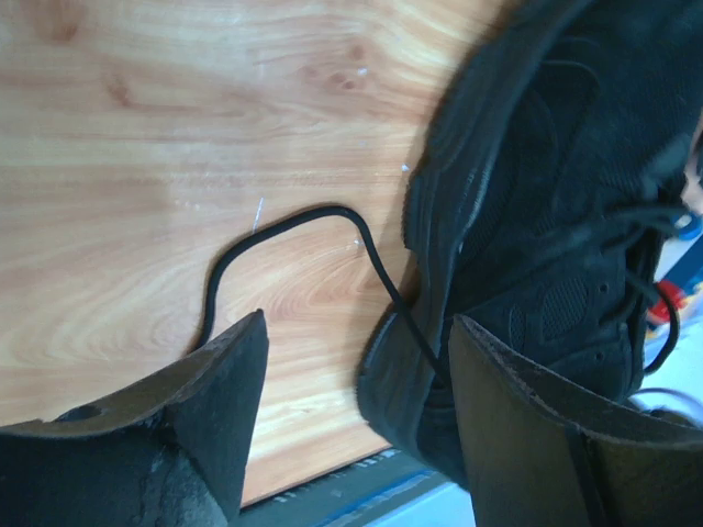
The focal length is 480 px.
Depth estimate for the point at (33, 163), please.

Around 13.4 cm

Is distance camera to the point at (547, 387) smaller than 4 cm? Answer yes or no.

No

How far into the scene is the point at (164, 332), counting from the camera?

Around 19.3 cm

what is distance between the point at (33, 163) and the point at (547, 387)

Around 14.4 cm

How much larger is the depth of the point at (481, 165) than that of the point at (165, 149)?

Around 3.9 cm

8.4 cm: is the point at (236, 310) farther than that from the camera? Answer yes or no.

Yes

